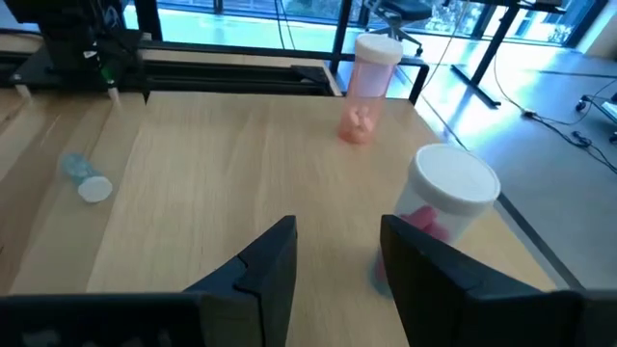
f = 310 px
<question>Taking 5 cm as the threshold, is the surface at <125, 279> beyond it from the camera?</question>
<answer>yes</answer>
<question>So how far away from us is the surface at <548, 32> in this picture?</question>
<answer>382.9 cm</answer>
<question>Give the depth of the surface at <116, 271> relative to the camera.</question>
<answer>11.7 cm</answer>
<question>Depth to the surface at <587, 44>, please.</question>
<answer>387.6 cm</answer>
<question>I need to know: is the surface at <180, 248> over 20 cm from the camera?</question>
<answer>no</answer>
